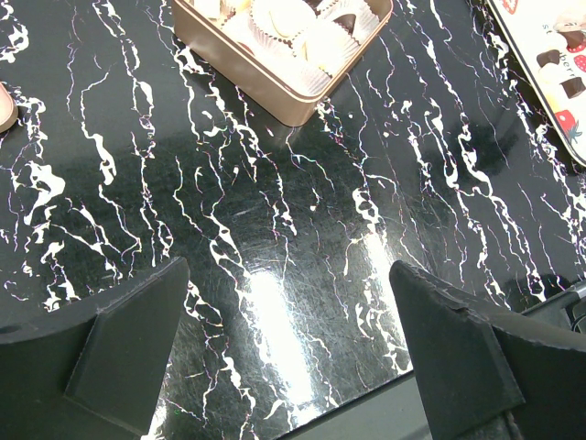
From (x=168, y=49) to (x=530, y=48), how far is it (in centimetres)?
51.4

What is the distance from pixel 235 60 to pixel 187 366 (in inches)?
11.69

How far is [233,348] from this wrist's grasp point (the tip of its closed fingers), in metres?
0.217

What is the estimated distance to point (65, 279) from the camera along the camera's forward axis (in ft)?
1.019

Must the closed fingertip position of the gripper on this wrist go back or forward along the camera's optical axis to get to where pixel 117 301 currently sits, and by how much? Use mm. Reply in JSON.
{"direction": "back", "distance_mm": 57}

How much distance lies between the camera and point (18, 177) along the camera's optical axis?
0.318 meters

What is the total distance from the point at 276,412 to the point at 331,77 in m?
0.348

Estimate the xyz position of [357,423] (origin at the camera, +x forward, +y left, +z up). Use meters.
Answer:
(0.345, -0.062, -0.194)

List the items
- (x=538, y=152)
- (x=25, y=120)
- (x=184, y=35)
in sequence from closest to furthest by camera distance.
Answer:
(x=25, y=120) < (x=184, y=35) < (x=538, y=152)

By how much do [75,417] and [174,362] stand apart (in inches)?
10.54

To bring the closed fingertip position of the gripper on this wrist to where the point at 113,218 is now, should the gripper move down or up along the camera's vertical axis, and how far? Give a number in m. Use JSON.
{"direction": "up", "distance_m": 0.024}

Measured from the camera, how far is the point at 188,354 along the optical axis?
0.323 metres

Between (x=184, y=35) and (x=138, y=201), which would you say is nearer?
(x=138, y=201)

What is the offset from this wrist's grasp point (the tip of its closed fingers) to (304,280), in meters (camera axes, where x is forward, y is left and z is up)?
(0.217, -0.012, -0.040)

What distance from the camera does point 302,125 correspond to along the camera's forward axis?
402 mm

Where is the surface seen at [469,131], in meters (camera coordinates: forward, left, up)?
(0.466, -0.230, 0.121)

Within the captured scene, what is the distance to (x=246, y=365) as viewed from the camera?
0.334 meters

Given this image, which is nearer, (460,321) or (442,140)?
(460,321)

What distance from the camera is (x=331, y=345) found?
1.179ft

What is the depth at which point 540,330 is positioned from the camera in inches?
3.10

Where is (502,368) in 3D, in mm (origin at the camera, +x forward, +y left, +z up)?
(75, -44, -31)

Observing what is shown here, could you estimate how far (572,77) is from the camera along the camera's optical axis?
0.537m

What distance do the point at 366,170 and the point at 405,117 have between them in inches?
3.68

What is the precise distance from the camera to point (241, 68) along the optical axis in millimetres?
361

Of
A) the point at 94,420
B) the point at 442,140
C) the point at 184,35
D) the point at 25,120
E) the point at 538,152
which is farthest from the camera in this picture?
the point at 538,152

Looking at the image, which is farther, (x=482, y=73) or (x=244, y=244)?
(x=482, y=73)

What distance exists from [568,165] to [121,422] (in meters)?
0.611
